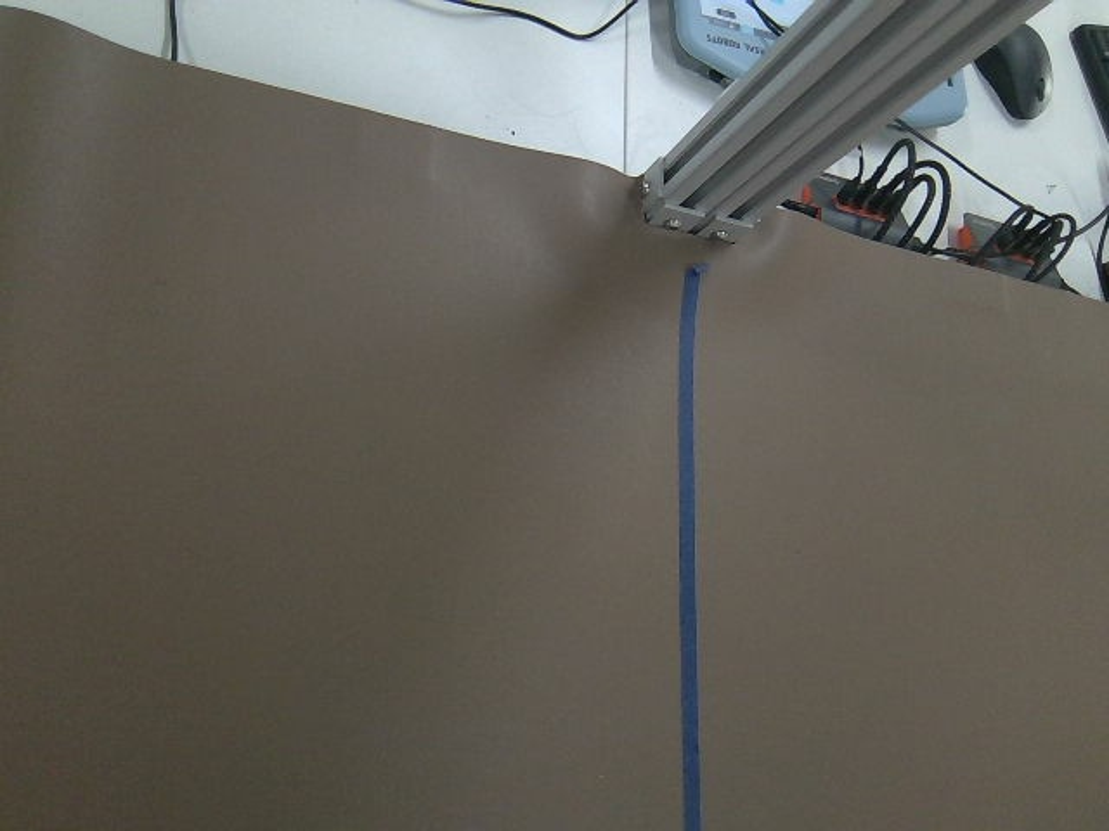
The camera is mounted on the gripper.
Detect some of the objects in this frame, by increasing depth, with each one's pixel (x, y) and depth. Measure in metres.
light blue device: [728, 37]; 0.637 m
black computer mouse: [1018, 70]; 0.786 m
black keyboard: [1090, 42]; 0.864 m

